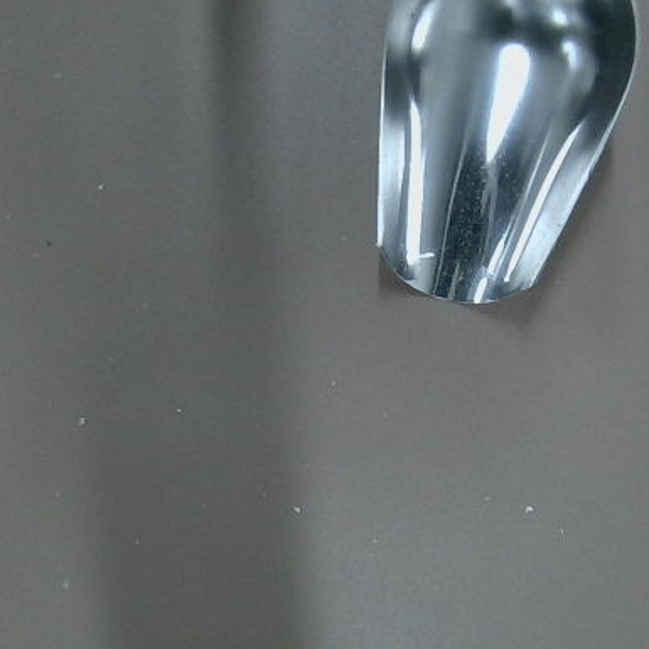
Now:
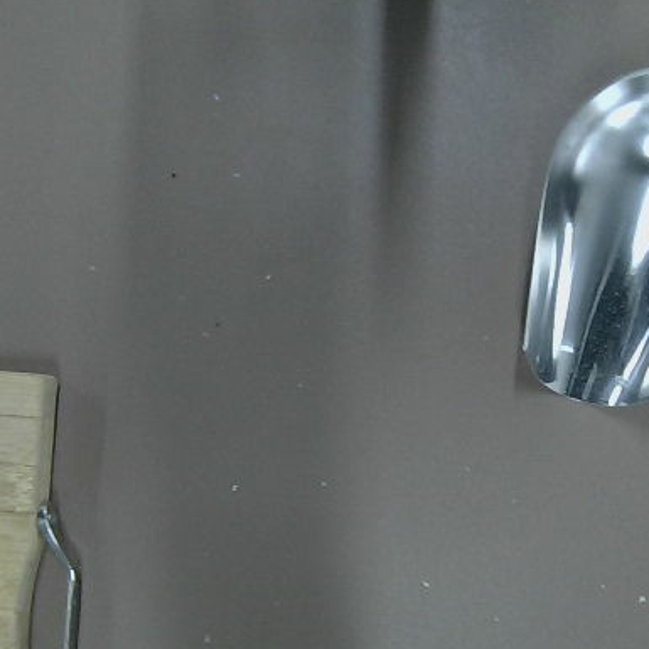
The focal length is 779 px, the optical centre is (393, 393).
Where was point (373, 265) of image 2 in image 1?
[215, 166]
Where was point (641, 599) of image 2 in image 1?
[529, 509]
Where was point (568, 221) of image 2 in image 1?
[414, 104]
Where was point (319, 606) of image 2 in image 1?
[184, 540]
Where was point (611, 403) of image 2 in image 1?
[477, 300]
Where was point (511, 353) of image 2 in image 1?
[373, 251]
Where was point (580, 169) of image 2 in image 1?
[420, 44]
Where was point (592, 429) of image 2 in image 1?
[464, 328]
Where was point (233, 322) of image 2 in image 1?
[66, 240]
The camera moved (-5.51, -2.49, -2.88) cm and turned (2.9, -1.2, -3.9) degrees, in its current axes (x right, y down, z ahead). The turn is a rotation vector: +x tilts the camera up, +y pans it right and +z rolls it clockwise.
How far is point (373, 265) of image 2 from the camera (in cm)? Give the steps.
In image 1: (215, 166)
Lens distortion: small
With the camera's turn undone = (215, 166) rotated by (-2.9, 1.2, 3.9) degrees = (249, 198)
Disparity in x = 249 - 373 = -124 px
Pixels from centre = 249 - 393 = -144 px
Depth = (focal length * move right - pixels from centre * move ahead) / disparity = (779 * (-5.51) - (-144) * (-2.88)) / (-124) = (-4292.29 - 414.72) / (-124) = -4707.01 / (-124) = 38.0 cm
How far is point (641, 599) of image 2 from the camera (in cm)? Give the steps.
In image 1: (529, 509)
Lens distortion: small
With the camera's turn undone = (529, 509) rotated by (-2.9, 1.2, 3.9) degrees = (538, 560)
Disparity in x = 538 - 641 = -103 px
Pixels from centre = 538 - 393 = 145 px
Depth = (focal length * move right - pixels from centre * move ahead) / disparity = (779 * (-5.51) - 145 * (-2.88)) / (-103) = (-4292.29 - (-417.6)) / (-103) = -3874.69 / (-103) = 37.6 cm
